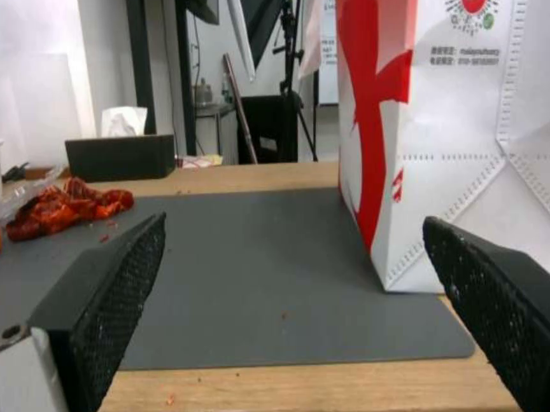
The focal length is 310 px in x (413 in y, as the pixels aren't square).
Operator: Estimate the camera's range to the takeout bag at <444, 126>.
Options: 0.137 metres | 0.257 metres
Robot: 0.257 metres
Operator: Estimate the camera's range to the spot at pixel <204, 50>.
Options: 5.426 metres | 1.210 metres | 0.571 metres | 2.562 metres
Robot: 2.562 metres
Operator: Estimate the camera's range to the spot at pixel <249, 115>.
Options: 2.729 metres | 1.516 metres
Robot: 2.729 metres
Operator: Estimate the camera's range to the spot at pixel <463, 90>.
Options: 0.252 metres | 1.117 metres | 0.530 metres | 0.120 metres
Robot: 0.252 metres
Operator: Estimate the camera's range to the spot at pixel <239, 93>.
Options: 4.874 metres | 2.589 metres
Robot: 2.589 metres
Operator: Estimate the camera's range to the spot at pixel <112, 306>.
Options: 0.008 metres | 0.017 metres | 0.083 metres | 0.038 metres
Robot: 0.083 metres
